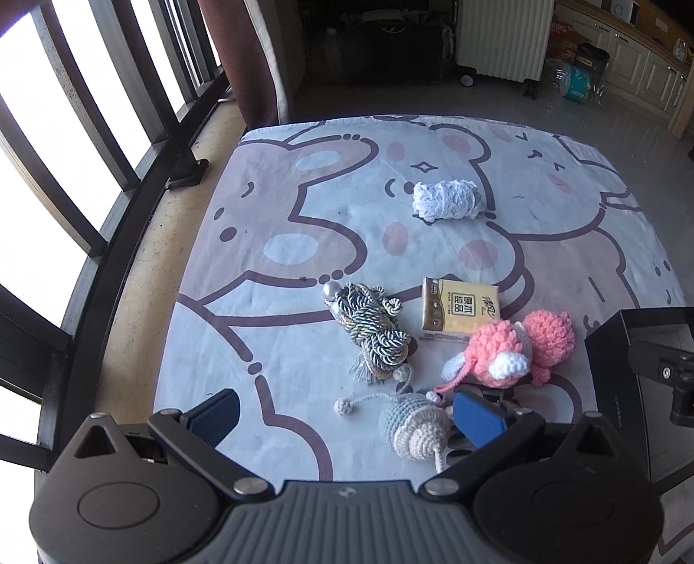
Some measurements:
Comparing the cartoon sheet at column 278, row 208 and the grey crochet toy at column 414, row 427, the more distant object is the cartoon sheet.
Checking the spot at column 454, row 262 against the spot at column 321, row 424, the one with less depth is the spot at column 321, row 424.
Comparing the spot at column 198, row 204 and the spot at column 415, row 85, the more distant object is the spot at column 415, row 85.
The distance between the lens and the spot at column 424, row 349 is 11.4 inches.
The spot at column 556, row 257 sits 12.8 inches from the camera.
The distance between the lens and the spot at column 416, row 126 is 18.0 inches.
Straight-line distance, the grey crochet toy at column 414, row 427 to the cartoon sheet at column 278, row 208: 12.4 inches.
